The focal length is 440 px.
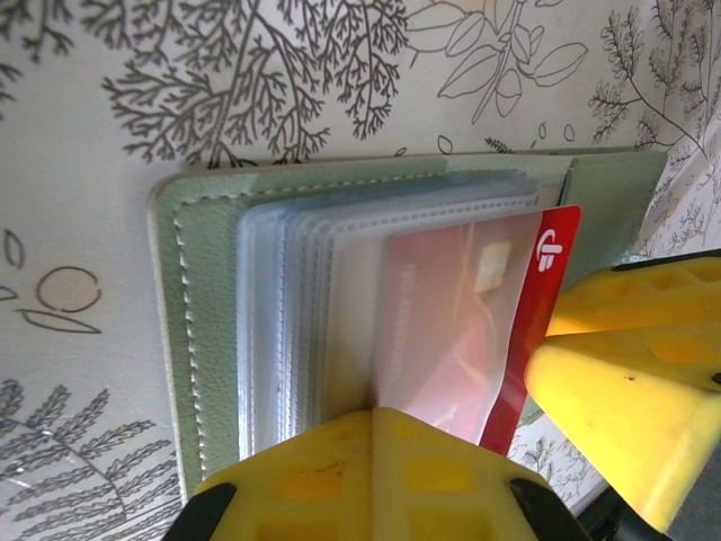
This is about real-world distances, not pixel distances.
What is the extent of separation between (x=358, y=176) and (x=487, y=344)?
57 millimetres

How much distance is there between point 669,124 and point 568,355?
0.356 ft

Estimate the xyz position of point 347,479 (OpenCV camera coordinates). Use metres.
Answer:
(-0.002, 0.031, 0.065)

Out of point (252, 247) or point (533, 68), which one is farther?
point (533, 68)

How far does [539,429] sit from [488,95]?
0.169 metres

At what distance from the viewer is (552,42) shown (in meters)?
0.099

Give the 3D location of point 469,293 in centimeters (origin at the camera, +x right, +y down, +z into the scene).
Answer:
(2.3, 0.5, 9.8)

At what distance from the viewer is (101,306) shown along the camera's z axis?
6.4 centimetres

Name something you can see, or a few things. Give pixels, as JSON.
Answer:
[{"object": "clear sleeves", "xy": [283, 326]}]

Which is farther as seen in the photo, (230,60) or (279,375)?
(279,375)

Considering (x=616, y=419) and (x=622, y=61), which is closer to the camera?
(x=616, y=419)

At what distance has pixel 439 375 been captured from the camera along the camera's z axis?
10.3 centimetres

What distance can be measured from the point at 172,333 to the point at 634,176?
0.151 meters

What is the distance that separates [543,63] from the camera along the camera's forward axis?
0.100m

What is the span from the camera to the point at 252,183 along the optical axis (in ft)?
0.226

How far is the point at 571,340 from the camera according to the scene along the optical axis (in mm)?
103

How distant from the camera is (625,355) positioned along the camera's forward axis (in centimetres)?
9.3

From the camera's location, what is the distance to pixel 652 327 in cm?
10.0
